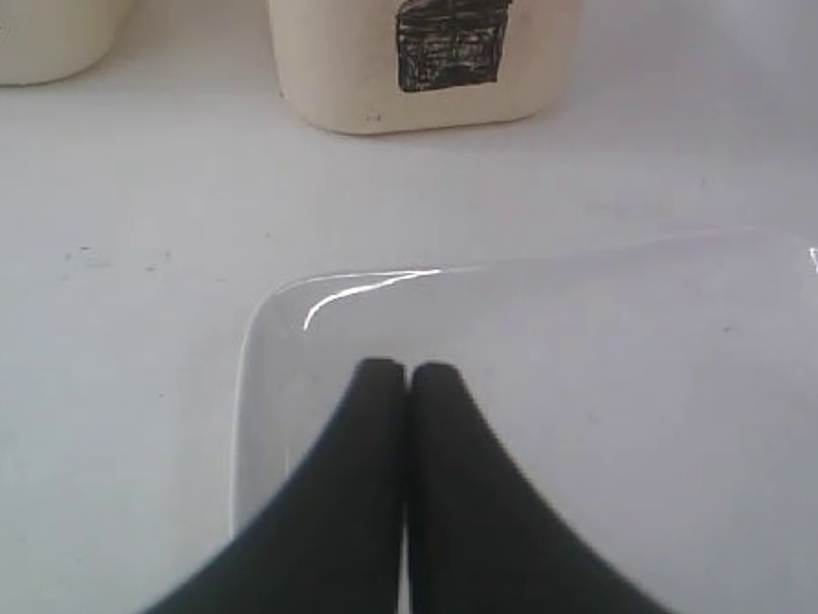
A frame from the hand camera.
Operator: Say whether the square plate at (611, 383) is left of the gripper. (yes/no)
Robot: no
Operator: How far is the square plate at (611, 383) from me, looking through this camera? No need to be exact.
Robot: approx. 0.34 m
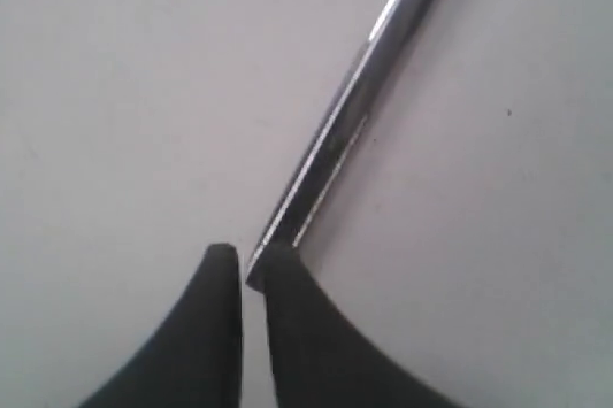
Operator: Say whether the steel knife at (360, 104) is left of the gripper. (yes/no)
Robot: no
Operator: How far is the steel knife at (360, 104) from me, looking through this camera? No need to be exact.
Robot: approx. 0.16 m
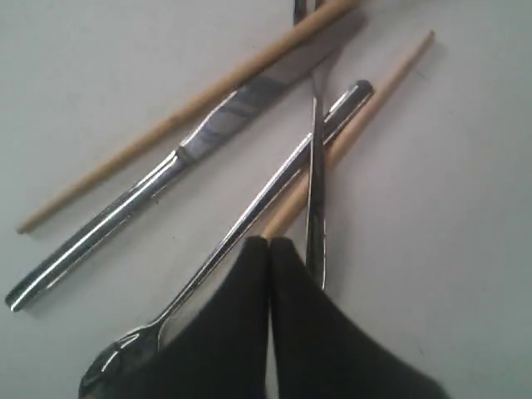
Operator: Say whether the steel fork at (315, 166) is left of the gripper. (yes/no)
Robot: no
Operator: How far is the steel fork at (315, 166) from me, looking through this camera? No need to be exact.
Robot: approx. 0.20 m
